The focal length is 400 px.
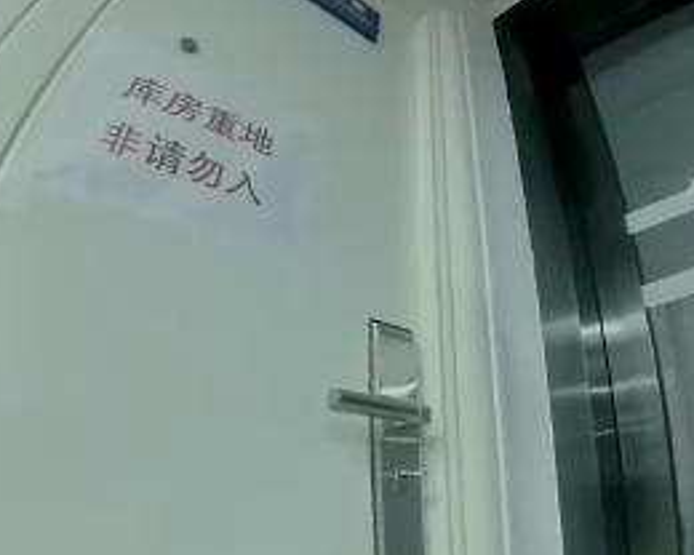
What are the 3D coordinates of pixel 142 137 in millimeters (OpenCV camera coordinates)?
(-224, -158, 458)

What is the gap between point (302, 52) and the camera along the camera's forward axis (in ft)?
2.192

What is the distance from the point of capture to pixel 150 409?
351 millimetres

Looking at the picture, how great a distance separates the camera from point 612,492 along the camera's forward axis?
539 millimetres

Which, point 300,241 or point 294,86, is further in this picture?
point 294,86

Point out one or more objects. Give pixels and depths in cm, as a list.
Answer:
- lock plate (391, 454): 44.8 cm

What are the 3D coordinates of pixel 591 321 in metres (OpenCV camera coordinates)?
(0.491, 0.067, 0.725)

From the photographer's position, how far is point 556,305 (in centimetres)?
72.8

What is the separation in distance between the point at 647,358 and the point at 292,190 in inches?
27.18

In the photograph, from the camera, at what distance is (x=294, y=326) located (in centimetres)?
46.7

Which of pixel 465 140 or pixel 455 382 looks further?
pixel 465 140

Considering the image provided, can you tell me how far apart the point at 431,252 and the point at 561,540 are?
0.547 m

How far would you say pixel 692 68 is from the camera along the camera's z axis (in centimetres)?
77.4

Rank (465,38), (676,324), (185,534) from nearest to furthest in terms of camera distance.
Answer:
(185,534), (676,324), (465,38)

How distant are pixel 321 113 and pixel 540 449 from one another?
0.642m

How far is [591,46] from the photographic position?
3.550 ft

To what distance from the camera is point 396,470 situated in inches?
17.36

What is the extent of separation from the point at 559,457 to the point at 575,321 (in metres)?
0.265
